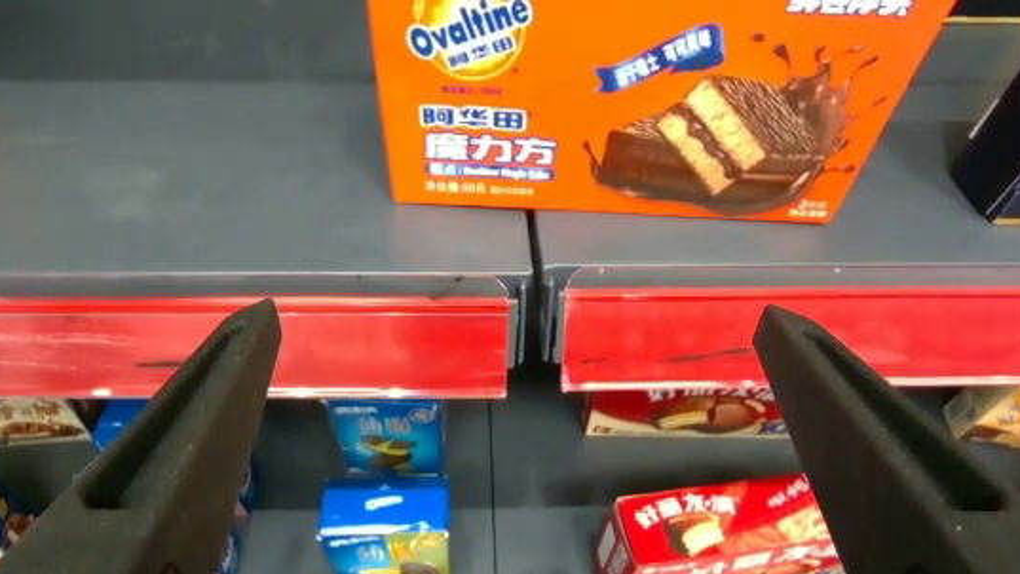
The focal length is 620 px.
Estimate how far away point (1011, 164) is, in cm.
23.1
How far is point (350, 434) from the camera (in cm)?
50.7
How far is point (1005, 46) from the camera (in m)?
0.327
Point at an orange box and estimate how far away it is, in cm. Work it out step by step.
Location: (633, 105)
Endpoints: (380, 112), (893, 112)
Size in the image = 893 - 380 = 513 px
Real size ≈ 17.1 cm
Distance from the camera = focal length · real size / size in the image = 620 · 17.1 / 513 = 20.7 cm
